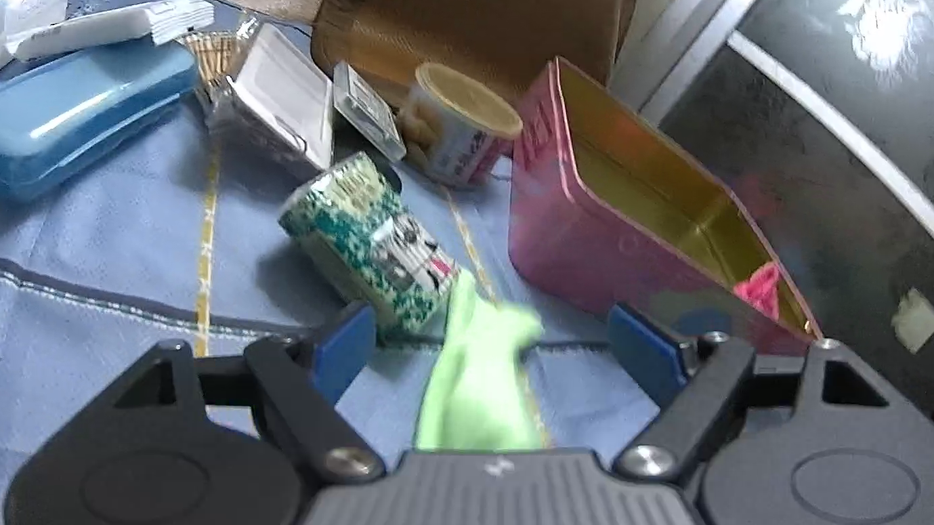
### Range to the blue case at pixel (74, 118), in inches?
5.6 in.

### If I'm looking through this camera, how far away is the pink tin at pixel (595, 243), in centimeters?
29.6 cm.

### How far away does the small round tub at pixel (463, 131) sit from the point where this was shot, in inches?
12.7 in.

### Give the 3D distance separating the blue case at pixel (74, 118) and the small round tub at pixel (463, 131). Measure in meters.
0.229 m.

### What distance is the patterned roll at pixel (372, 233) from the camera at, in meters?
0.207 m.

